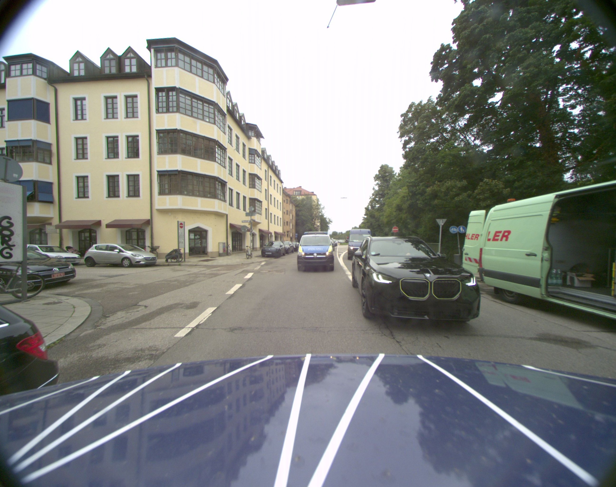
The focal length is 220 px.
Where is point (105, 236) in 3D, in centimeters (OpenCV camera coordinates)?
(-1680, -75, 1780)

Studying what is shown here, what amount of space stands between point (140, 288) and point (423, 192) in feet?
65.3

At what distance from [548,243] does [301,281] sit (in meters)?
7.00

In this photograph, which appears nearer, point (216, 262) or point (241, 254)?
point (216, 262)

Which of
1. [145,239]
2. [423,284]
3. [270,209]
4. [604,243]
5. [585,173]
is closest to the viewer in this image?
[423,284]

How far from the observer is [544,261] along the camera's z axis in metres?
4.48

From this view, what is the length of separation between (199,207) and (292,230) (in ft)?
150

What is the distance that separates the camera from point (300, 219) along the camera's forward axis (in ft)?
224

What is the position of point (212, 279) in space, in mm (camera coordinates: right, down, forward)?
(-4354, 1495, 9734)

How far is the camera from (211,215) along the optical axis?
18.7 metres

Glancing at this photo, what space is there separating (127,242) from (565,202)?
2474 centimetres

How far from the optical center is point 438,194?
1745 cm

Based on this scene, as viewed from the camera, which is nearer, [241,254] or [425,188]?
[425,188]

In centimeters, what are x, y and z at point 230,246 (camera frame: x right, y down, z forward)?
(-804, 5, 2210)

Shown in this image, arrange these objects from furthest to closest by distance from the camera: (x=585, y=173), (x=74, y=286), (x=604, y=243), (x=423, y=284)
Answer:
(x=585, y=173) → (x=74, y=286) → (x=604, y=243) → (x=423, y=284)

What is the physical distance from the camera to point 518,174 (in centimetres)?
1513

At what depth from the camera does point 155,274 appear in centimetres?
1106

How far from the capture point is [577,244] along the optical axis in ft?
15.1

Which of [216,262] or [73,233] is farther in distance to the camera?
[73,233]

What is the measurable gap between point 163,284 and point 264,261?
982 cm

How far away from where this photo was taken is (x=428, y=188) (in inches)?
743

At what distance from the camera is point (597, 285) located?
457cm

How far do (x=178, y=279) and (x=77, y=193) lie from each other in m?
16.8
